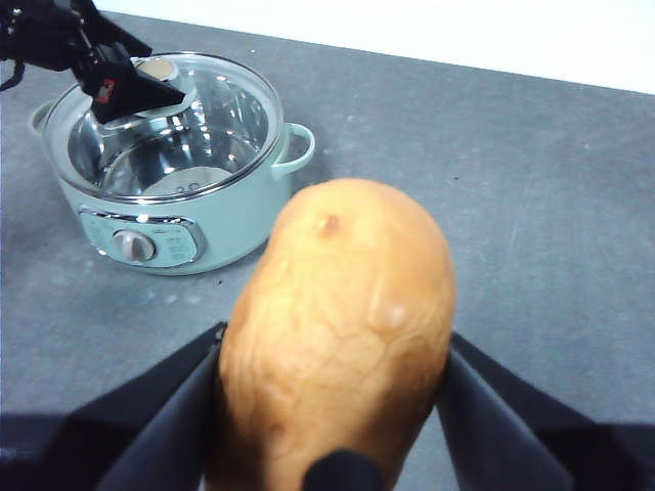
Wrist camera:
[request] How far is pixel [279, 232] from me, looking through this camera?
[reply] The camera is 4 inches from pixel [279, 232].
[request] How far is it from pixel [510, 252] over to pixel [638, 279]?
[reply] Approximately 6 inches.
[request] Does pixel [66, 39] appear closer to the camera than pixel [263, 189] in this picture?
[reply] Yes.
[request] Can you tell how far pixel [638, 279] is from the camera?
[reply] Close to 22 inches.
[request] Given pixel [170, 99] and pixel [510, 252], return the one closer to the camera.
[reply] That's pixel [170, 99].
